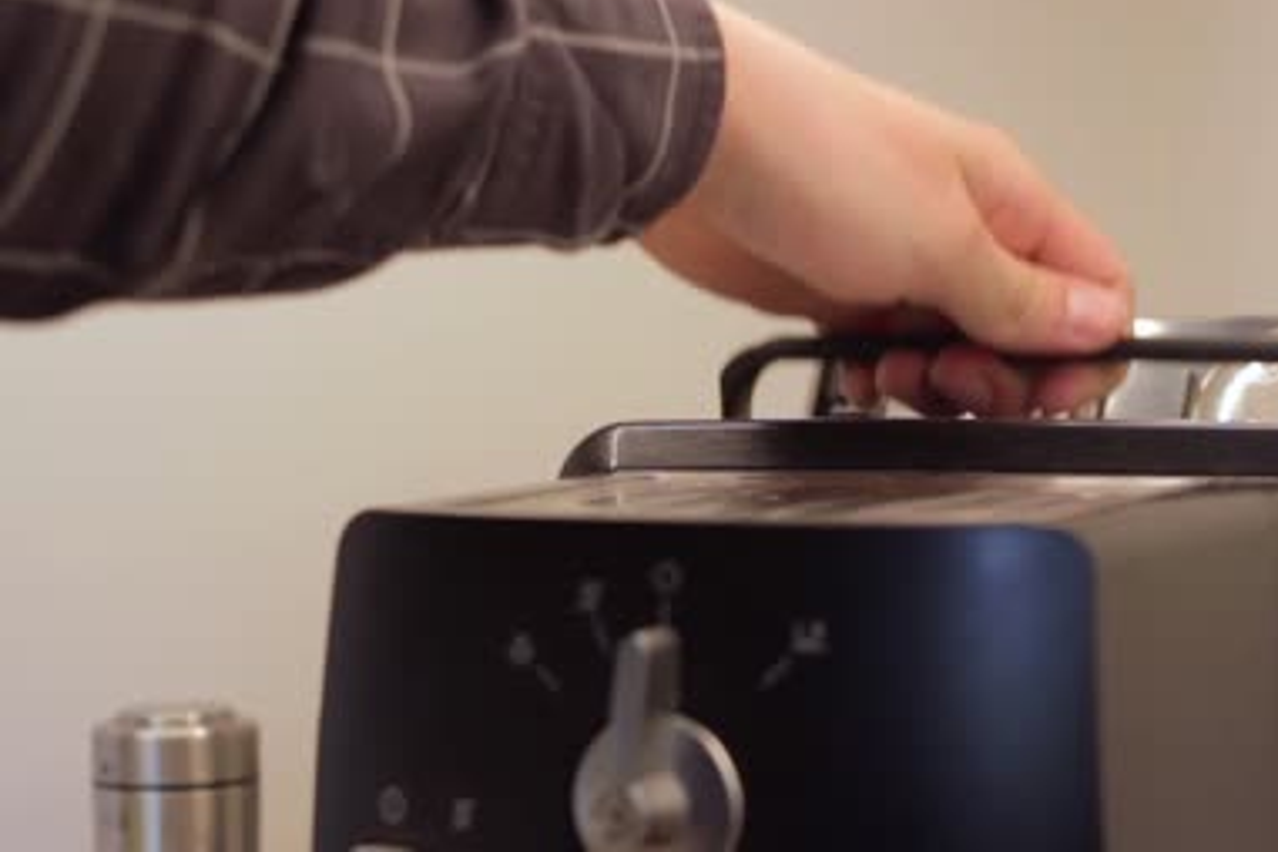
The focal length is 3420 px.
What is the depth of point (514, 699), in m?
0.868
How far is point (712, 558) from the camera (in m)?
0.845
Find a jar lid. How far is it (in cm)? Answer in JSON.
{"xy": [176, 749], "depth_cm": 99.3}
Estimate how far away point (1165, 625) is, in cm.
85.1
